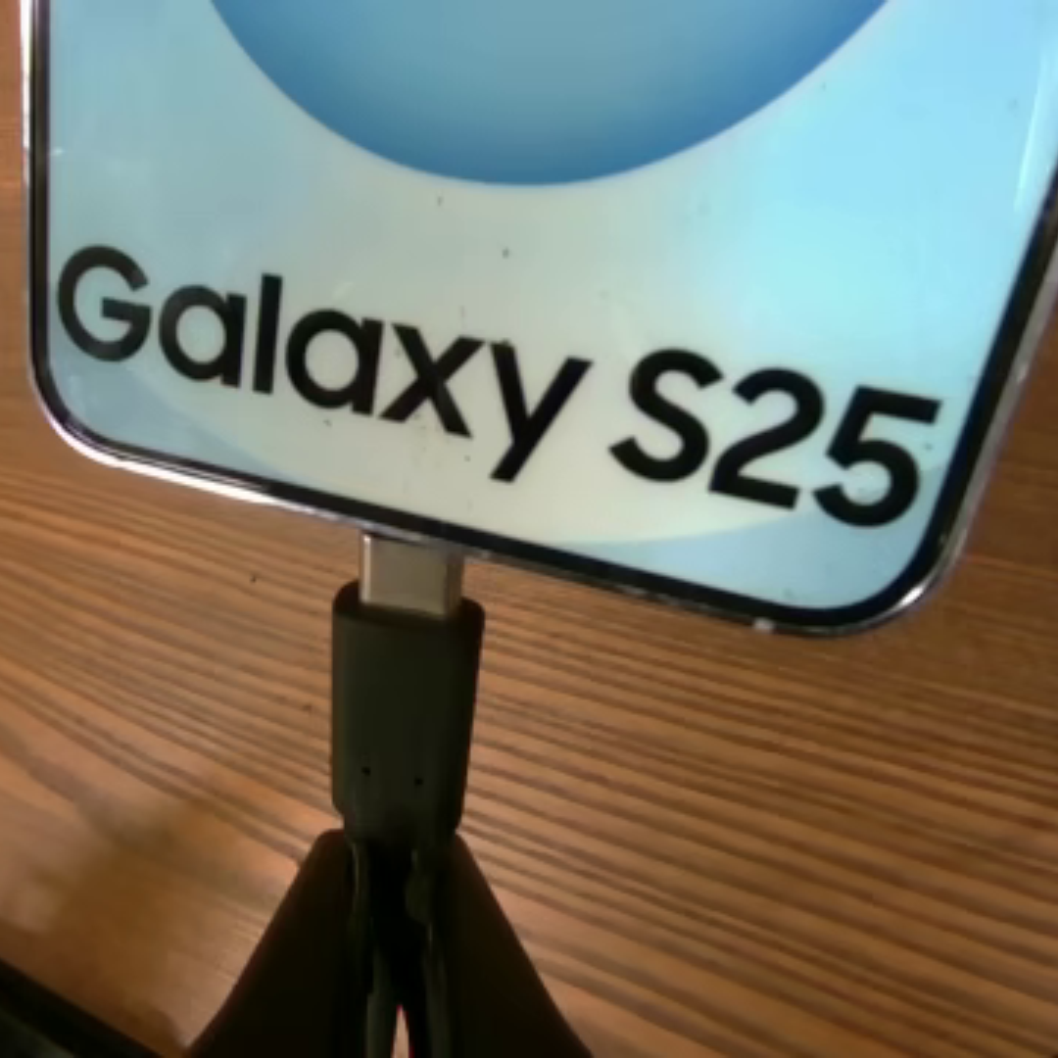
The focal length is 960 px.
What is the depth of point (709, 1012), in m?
0.29
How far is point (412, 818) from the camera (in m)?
0.09
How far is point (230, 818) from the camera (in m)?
0.38
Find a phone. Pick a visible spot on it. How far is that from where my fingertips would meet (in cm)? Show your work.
Where the fingertips would meet: pixel (391, 876), depth ≈ 9.5 cm
Phone: pixel (551, 283), depth ≈ 6.4 cm
Ahead = object depth - fingertip depth = 6.4 - 9.5 = -3.1 cm
Right of the fingertips ≈ 1.1 cm
Down from the fingertips ≈ -5.1 cm
Straight-line distance = sqrt(ahead^2 + right^2 + down^2) = sqrt((-3.1)^2 + 1.1^2 + (-5.1)^2) = 6.1 cm
